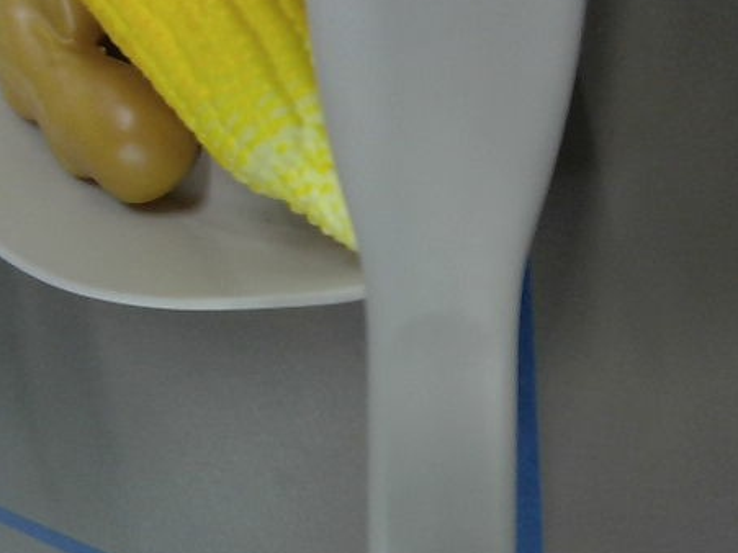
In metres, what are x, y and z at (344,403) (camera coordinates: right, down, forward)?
(-0.008, 0.039, 0.233)

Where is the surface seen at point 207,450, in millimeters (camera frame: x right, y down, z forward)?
(-60, 64, 280)

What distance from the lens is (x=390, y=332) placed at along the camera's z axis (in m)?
0.127

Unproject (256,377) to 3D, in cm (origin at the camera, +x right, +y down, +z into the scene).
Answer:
(-3.8, 3.4, 25.4)

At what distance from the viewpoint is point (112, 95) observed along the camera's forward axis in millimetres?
216

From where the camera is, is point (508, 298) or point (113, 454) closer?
point (508, 298)

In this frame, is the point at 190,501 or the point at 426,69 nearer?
the point at 426,69

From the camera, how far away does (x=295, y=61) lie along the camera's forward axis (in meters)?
0.166

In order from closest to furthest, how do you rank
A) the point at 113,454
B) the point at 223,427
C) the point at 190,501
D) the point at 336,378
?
the point at 336,378
the point at 223,427
the point at 190,501
the point at 113,454

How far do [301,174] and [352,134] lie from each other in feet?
0.137

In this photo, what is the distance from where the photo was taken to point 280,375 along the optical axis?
0.246 meters

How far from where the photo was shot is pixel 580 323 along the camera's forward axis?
0.182m

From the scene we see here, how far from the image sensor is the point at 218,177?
22.7cm

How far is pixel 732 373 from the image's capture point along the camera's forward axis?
0.165 m

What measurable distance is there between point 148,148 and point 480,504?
0.475 feet

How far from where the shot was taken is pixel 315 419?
0.243m

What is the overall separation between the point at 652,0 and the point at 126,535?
291 millimetres

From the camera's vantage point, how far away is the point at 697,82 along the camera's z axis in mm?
153

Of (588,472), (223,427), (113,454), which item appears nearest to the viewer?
(588,472)

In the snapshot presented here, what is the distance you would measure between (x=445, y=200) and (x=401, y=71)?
0.072 feet

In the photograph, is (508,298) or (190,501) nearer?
(508,298)

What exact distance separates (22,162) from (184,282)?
7.6 cm
